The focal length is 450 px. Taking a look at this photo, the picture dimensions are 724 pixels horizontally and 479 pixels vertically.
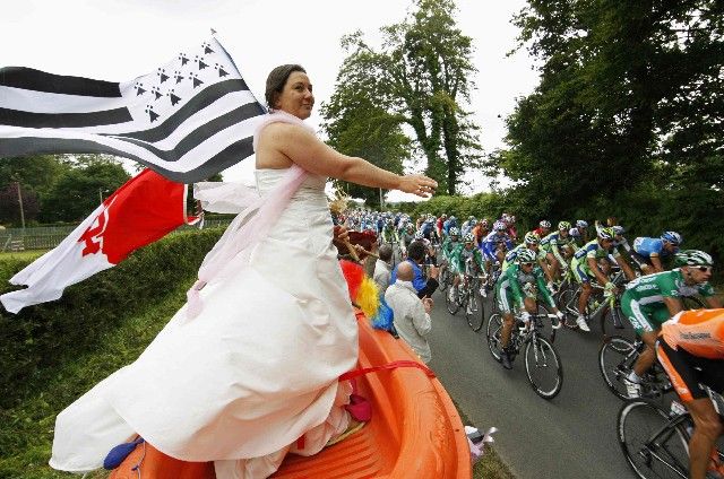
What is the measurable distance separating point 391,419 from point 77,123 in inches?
102

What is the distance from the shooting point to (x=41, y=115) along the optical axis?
2600mm

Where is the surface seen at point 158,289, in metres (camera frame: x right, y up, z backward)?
(-5.44, -1.35, -12.18)

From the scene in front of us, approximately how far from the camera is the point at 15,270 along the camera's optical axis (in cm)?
626

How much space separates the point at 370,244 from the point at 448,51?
39.8 m

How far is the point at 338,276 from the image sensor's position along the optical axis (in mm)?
1923

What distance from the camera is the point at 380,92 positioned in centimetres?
4116

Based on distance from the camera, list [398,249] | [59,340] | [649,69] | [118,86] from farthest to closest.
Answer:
[398,249] → [649,69] → [59,340] → [118,86]

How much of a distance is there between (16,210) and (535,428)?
6976 cm

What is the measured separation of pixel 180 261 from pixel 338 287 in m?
14.2

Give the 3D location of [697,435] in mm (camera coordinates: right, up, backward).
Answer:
(2730, -1598, -3703)

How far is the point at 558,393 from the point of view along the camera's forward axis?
630 cm

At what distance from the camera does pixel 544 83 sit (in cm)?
2020

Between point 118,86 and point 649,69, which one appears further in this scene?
point 649,69

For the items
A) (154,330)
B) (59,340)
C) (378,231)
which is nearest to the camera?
(59,340)

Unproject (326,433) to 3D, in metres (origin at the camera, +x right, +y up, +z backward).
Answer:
(-0.16, -0.86, -2.01)

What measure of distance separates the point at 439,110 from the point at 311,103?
39.6m

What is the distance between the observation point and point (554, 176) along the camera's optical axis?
1875 cm

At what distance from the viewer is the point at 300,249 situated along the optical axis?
1815 mm

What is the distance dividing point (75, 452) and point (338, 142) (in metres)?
46.5

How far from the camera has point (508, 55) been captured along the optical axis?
21609 mm

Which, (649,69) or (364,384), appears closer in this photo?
(364,384)

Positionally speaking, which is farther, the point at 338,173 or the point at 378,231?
the point at 378,231
